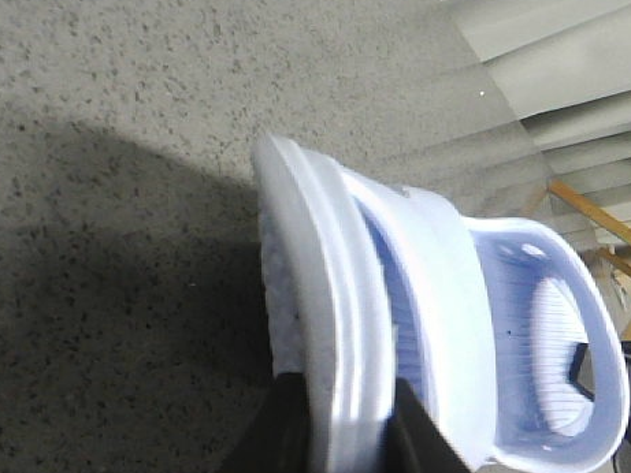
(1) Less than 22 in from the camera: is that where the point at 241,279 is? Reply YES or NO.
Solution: YES
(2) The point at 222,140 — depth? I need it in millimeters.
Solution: 256 mm
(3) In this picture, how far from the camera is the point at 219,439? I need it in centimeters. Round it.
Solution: 22 cm
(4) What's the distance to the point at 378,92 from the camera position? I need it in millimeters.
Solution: 418 mm
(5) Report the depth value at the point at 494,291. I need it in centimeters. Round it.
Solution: 24 cm
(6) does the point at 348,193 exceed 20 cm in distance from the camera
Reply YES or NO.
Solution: NO
